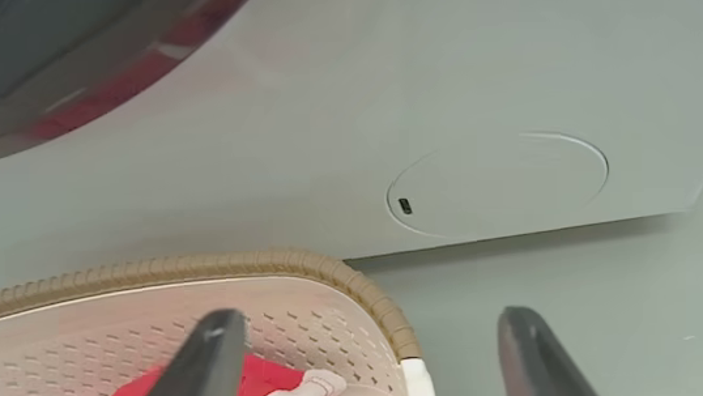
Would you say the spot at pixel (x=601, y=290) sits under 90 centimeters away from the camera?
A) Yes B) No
A
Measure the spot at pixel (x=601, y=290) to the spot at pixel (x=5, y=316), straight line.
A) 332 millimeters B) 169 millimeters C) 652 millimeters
A
